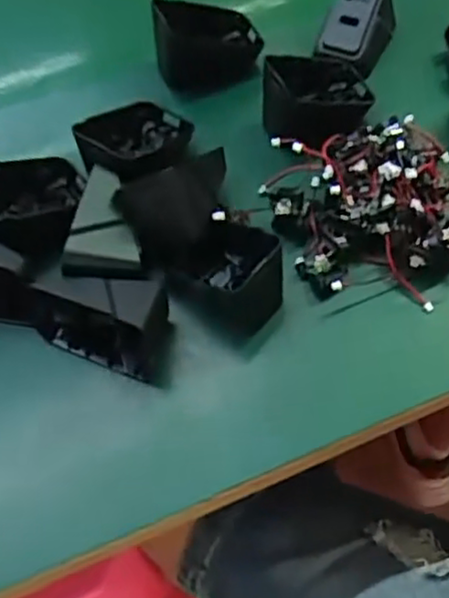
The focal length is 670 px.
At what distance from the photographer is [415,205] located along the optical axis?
1.193 feet

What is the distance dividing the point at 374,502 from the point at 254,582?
0.109 metres

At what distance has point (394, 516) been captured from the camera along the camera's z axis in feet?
1.483

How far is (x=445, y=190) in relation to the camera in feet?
1.278

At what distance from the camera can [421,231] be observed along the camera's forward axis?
37.2 cm

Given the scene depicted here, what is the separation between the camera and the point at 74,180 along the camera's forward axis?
420 millimetres

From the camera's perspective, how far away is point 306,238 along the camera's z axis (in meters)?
0.397

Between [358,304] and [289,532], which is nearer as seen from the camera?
[358,304]

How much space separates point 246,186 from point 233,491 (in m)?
0.188

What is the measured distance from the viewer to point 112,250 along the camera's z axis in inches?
14.19

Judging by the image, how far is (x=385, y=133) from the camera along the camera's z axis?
1.356ft

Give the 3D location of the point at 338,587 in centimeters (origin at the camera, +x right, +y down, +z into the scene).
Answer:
(7.2, 18.4, 40.1)

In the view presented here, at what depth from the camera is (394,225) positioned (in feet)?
1.232

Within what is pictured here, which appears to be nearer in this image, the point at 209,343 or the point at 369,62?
the point at 209,343

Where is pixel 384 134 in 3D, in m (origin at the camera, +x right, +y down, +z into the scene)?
(0.098, -0.098, 0.413)

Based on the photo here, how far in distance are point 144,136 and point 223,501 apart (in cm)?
23.6

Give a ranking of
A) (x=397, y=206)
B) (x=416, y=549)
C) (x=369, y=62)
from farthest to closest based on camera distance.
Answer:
1. (x=369, y=62)
2. (x=416, y=549)
3. (x=397, y=206)

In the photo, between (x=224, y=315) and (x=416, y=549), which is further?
(x=416, y=549)

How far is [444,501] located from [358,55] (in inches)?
31.51

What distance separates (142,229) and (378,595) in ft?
0.889

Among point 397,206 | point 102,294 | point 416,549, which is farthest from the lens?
point 416,549

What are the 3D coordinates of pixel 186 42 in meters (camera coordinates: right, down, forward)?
(-0.022, -0.156, 0.443)

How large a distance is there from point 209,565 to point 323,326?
19.2 centimetres
